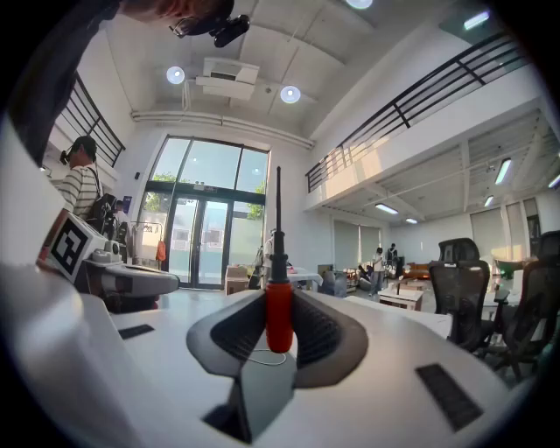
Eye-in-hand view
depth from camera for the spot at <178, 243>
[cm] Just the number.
296.5
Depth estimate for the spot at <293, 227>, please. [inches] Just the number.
156.5
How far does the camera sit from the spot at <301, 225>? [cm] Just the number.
409.3
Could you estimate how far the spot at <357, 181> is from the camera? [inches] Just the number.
91.1
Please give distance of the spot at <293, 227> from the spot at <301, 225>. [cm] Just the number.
28.9
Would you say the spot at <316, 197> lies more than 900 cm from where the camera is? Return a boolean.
false
